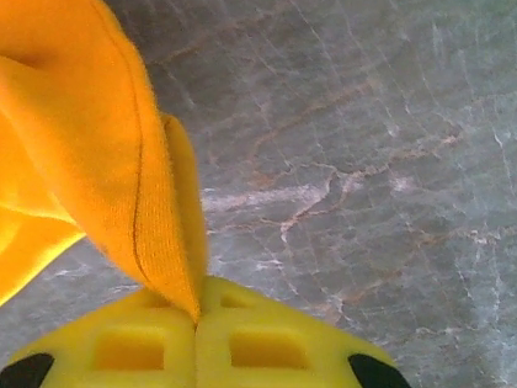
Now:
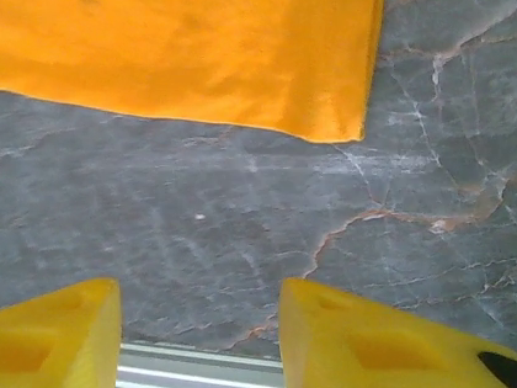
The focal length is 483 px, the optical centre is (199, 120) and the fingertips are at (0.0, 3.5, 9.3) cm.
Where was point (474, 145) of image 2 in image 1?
[317, 279]
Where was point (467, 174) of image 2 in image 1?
[316, 298]
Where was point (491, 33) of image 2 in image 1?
[314, 209]
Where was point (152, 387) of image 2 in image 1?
out of view
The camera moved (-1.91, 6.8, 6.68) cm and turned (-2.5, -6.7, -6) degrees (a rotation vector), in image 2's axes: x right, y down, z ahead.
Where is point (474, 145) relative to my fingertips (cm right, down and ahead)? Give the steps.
Same point in image 1: (317, 279)
Lens distortion: small
With the camera's turn undone = (317, 279) rotated by (2.5, 6.7, 6) degrees = (360, 276)
Disparity in y = 276 − 145 = 131 px
Pixels from centre = 276 − 120 = 156 px
Depth = (focal length × move down − pixels from centre × move ahead) / disparity = (483 × 6.8 − 156 × 6.68) / 131 = (3284.4 − 1042.08) / 131 = 2242.32 / 131 = 17.1 cm
Right of the camera = (x − centre x) × depth / focal length = (474 − 199) × 17.1 / 483 = 9.7 cm
Down from the camera = (y − centre y) × depth / focal length = (145 − 120) × 17.1 / 483 = 0.9 cm
From the fingertips = (right, down, depth) − fingertips = (9.7, 0.9, 17.1) − (0.0, 3.5, 9.3) = (9.7, -2.6, 7.8) cm
Would the fingertips close on that exact spot? no
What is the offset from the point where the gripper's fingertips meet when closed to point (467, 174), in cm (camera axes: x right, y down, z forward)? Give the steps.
Same point in image 1: (316, 298)
Lens distortion: small
With the camera's turn undone = (316, 298) rotated by (2.5, 6.7, 6) degrees = (356, 294)
Disparity in y = 294 − 174 = 120 px
Pixels from centre = 294 − 120 = 174 px
Depth = (focal length × move down − pixels from centre × move ahead) / disparity = (483 × 6.8 − 174 × 6.68) / 120 = (3284.4 − 1162.32) / 120 = 2122.08 / 120 = 17.7 cm
Right of the camera = (x − centre x) × depth / focal length = (467 − 199) × 17.7 / 483 = 9.8 cm
Down from the camera = (y − centre y) × depth / focal length = (174 − 120) × 17.7 / 483 = 2.0 cm
From the fingertips = (right, down, depth) − fingertips = (9.8, 2.0, 17.7) − (0.0, 3.5, 9.3) = (9.8, -1.5, 8.4) cm
Would the fingertips close on that exact spot? no
